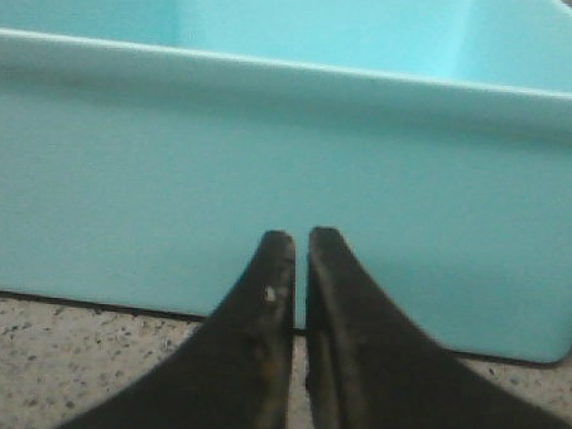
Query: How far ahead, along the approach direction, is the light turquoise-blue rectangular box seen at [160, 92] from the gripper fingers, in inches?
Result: 2.9
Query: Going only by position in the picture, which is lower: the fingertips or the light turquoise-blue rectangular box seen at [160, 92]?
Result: the fingertips
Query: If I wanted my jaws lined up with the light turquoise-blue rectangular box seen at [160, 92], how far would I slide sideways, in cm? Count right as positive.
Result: -3.9
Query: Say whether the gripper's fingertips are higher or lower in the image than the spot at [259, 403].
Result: higher
